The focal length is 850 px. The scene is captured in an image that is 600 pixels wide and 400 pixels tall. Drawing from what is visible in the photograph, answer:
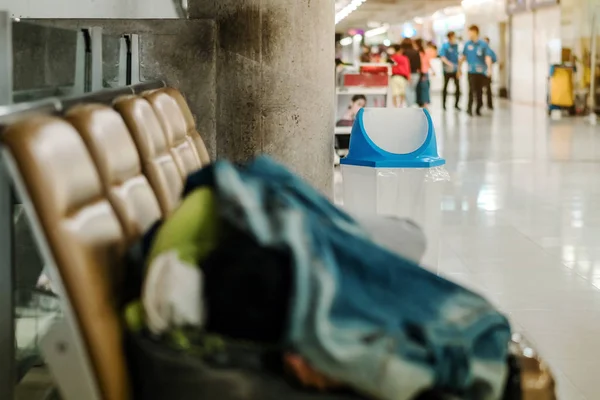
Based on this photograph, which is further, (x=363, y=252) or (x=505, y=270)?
(x=505, y=270)

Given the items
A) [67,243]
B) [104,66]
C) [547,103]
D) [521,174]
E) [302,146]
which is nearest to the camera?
[67,243]

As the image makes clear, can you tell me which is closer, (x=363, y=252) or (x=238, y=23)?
(x=363, y=252)

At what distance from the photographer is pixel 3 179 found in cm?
164

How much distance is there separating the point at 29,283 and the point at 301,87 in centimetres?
264

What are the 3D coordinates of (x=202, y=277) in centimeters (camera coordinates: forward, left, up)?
(148, 17, -13)

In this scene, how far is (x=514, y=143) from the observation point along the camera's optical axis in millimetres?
12078

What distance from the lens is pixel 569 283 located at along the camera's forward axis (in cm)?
463

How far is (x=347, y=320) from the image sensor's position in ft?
4.77

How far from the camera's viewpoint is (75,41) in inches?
124

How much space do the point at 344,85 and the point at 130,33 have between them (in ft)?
18.8

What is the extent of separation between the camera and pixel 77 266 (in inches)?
58.4

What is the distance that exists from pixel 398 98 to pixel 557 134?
268 cm

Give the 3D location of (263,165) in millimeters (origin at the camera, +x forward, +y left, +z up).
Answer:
(1778, 76, 72)

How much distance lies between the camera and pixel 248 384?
57.1 inches

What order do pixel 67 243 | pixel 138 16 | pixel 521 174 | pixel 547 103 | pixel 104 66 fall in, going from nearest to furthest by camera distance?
pixel 67 243
pixel 104 66
pixel 138 16
pixel 521 174
pixel 547 103

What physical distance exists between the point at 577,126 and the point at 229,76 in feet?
38.9

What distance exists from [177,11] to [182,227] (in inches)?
248

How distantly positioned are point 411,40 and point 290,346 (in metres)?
17.5

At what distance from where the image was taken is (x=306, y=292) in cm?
141

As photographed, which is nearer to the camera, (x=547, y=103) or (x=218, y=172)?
(x=218, y=172)

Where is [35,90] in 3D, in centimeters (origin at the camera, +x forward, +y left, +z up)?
(246, 76, 32)

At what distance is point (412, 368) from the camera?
1.44 metres
